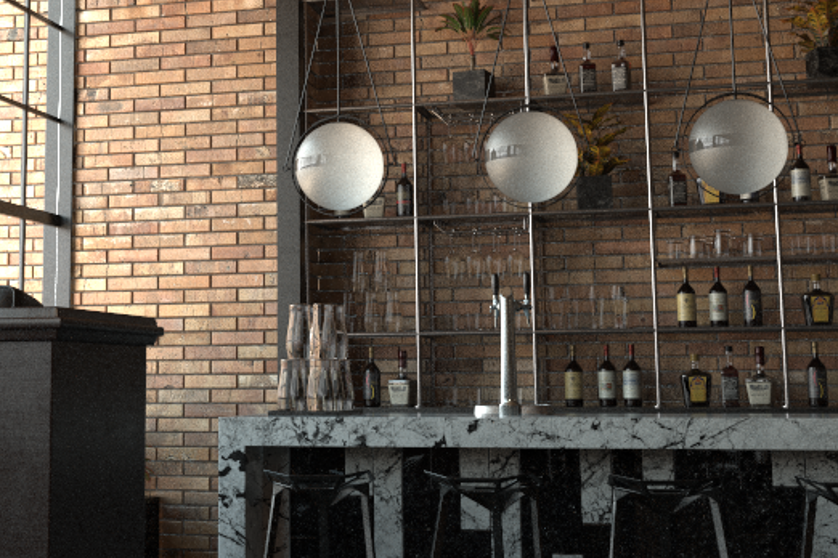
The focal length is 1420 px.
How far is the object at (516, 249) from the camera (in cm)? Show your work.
Edges: (517, 226), (517, 278)
Actual size ≈ 25.1 cm
Size in pixels = 278 - 226 = 52 px
Depth = focal length * actual size / size in pixels = 1420 * 25.1 / 52 = 685.4 cm
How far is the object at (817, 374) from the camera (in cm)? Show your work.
Edges: (815, 341), (818, 408)
Actual size ≈ 30.9 cm
Size in pixels = sqrt((818 - 815)^2 + (408 - 341)^2) = 67 px
Depth = focal length * actual size / size in pixels = 1420 * 30.9 / 67 = 654.9 cm
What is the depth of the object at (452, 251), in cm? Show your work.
Edges: (449, 228), (453, 280)
Actual size ≈ 26.0 cm
Size in pixels = sqrt((453 - 449)^2 + (280 - 228)^2) = 52 px
Depth = focal length * actual size / size in pixels = 1420 * 26.0 / 52 = 710.0 cm
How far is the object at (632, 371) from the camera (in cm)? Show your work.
Edges: (632, 345), (632, 407)
Actual size ≈ 29.8 cm
Size in pixels = 407 - 345 = 62 px
Depth = focal length * actual size / size in pixels = 1420 * 29.8 / 62 = 682.5 cm
